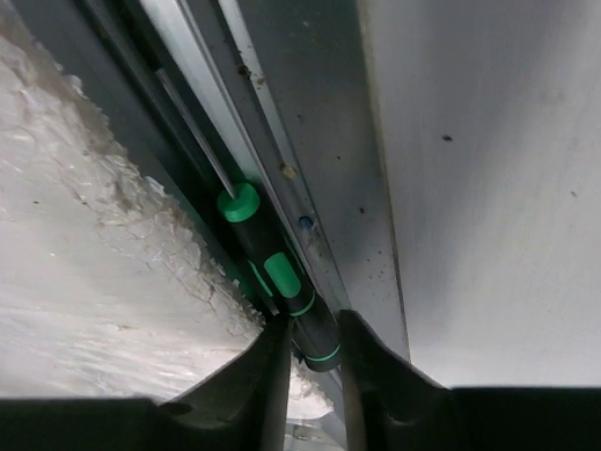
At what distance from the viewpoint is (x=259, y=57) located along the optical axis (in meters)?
0.080

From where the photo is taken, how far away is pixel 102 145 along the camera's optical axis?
0.232 ft

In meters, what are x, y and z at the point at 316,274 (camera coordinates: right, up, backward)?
(0.005, -0.016, -0.146)

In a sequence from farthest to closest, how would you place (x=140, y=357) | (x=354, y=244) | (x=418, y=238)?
(x=140, y=357), (x=354, y=244), (x=418, y=238)

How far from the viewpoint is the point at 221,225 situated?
0.111 meters

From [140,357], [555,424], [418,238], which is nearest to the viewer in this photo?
[555,424]

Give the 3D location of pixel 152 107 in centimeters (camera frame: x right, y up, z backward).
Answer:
(-2.7, 2.1, -8.4)

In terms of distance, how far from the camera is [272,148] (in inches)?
3.94

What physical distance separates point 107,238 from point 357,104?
0.177 ft

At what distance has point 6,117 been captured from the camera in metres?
0.064

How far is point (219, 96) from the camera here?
8.8 cm

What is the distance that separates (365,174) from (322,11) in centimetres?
3.9

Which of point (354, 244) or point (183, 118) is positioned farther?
point (354, 244)

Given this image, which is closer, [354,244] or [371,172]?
[371,172]

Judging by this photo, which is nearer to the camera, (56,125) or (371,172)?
(56,125)

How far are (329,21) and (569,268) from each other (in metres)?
0.063

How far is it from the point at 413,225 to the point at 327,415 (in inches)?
6.65

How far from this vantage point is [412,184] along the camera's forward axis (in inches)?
2.84

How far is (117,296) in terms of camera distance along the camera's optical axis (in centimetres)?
11.4

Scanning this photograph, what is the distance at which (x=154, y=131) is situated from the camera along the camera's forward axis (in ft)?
0.283

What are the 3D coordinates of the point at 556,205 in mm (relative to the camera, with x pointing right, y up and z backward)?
(40, 3, -70)

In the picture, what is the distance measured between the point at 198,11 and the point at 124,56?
0.014 m

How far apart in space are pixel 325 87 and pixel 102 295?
0.076 metres
